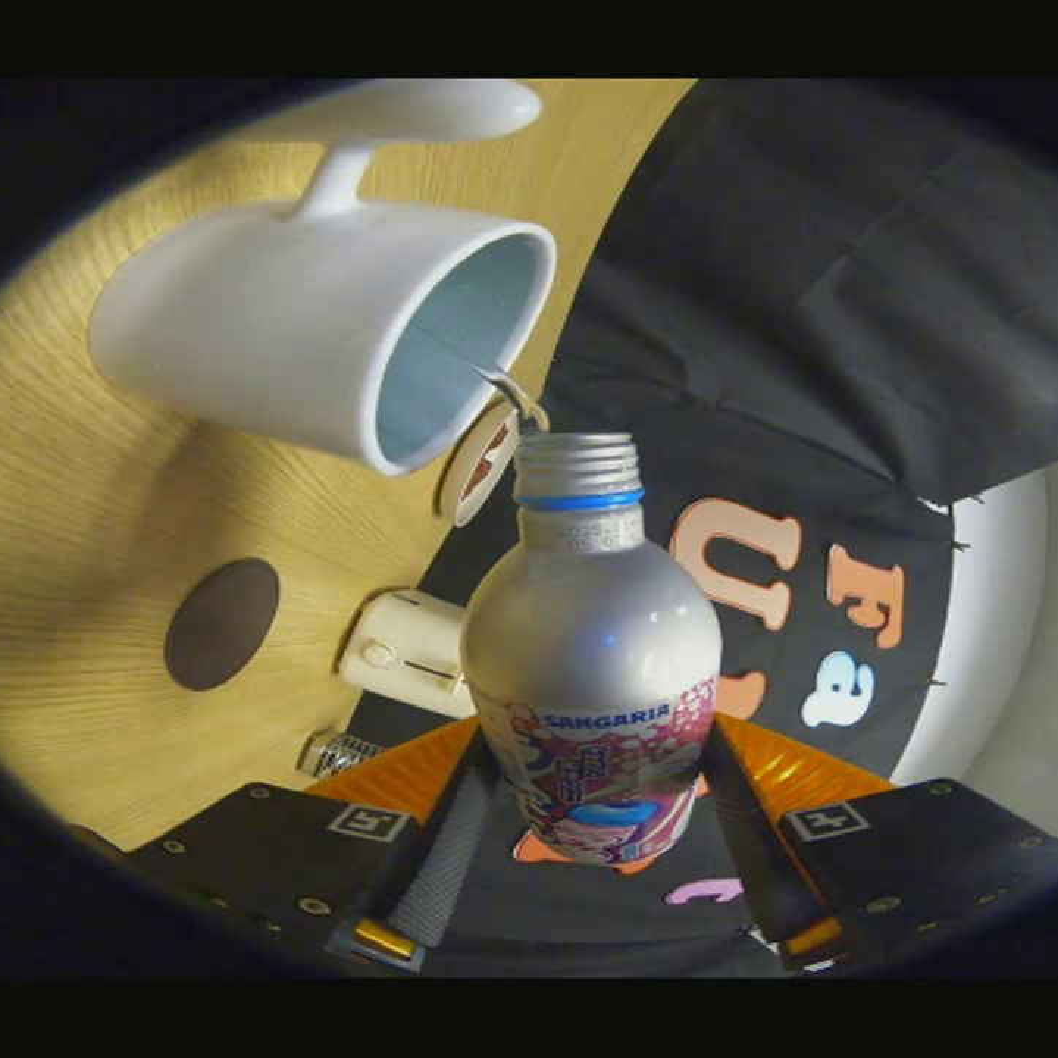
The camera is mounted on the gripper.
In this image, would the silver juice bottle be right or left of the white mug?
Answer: right
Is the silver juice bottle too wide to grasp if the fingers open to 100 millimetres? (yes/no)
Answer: No.
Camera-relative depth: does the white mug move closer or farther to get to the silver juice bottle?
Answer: farther
